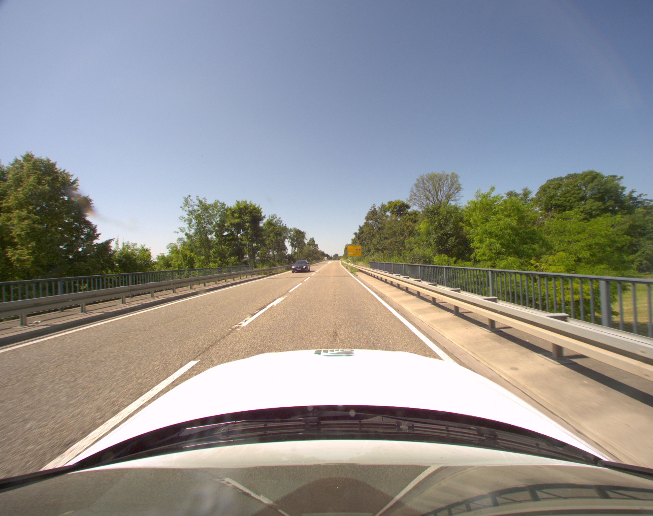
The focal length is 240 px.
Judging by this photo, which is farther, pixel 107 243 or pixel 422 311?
pixel 107 243

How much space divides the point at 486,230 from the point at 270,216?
47873 millimetres

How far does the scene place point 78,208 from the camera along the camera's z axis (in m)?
17.8

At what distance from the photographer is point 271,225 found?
5465cm

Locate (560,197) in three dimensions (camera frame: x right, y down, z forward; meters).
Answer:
(51.72, -13.17, 55.14)

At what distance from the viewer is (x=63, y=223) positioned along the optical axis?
17.9m

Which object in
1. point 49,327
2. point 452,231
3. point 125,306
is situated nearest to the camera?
point 49,327

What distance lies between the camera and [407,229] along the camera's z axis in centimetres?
3525

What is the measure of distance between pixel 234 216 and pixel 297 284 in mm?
26646

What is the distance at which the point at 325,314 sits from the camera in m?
6.53

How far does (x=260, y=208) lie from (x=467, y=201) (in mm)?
29007

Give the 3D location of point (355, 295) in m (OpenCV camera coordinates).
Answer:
(0.97, 1.53, 9.68)

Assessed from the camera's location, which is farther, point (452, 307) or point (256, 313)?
point (256, 313)

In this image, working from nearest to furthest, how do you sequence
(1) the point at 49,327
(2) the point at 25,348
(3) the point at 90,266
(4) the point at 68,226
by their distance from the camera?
(2) the point at 25,348 < (1) the point at 49,327 < (3) the point at 90,266 < (4) the point at 68,226

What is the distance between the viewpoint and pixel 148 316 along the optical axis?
6.65 metres

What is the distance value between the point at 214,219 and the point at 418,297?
1662 inches

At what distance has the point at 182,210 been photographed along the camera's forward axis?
29859 millimetres

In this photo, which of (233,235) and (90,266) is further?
(233,235)

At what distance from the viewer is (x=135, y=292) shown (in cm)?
852

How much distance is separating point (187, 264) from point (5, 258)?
436 inches

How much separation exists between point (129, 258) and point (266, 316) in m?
20.1

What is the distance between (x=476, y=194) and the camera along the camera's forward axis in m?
24.4

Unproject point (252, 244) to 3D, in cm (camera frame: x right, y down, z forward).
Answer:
(-1490, -225, 4636)
